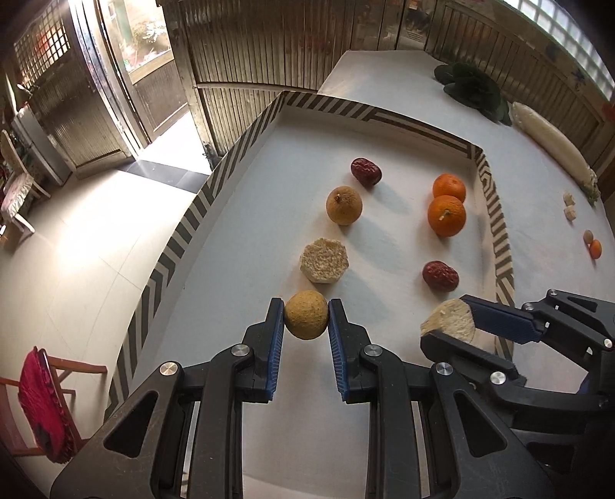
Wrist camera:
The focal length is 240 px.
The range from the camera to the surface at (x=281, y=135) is 21.7 cm.
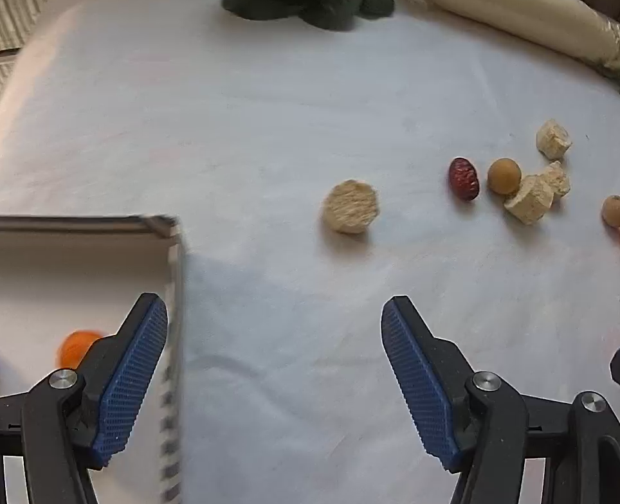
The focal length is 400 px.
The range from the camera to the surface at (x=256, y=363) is 18.7 cm.
